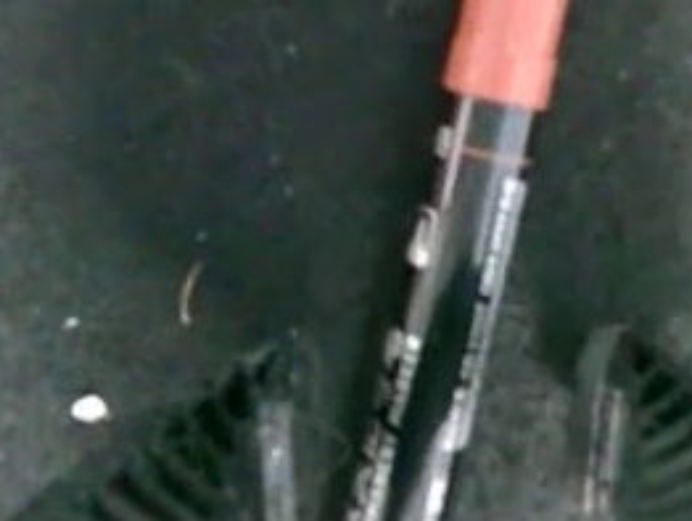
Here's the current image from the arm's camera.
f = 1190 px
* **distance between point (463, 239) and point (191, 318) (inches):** 1.3
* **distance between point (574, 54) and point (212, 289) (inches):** 2.0
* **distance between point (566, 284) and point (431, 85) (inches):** 1.1
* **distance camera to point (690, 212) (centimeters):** 13.6
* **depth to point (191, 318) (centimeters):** 14.1
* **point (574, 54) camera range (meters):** 0.133
